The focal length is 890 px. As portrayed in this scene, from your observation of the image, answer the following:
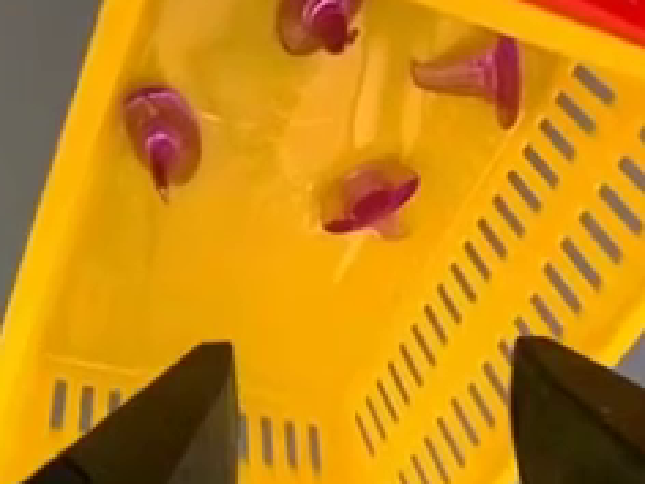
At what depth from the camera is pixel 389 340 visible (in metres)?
0.237

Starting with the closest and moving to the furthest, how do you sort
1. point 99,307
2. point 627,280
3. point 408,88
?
1. point 627,280
2. point 408,88
3. point 99,307

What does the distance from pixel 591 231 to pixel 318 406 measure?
0.099m

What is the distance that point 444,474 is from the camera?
0.701ft

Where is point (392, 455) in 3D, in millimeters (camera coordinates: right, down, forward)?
(18, 55, 232)

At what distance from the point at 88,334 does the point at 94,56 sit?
0.379 ft

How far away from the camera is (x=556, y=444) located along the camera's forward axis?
9.2 cm

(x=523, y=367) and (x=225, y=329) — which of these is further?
(x=225, y=329)

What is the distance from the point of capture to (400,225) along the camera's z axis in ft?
0.707

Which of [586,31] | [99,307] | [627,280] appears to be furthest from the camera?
[99,307]

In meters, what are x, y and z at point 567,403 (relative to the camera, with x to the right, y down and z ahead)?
(0.024, 0.016, 0.089)

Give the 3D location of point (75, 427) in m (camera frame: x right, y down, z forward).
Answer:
(-0.060, 0.045, 0.214)

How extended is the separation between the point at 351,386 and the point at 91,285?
0.256 ft

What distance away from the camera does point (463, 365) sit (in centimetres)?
21.2

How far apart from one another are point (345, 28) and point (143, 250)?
72 mm

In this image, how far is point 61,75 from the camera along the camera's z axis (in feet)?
0.594

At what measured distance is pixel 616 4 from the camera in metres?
0.140

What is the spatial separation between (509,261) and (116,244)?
90mm

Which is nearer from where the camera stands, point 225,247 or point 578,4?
point 578,4

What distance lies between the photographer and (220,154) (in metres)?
0.197

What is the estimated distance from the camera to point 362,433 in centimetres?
24.5

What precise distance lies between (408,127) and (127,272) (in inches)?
2.93

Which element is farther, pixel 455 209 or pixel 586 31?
pixel 455 209
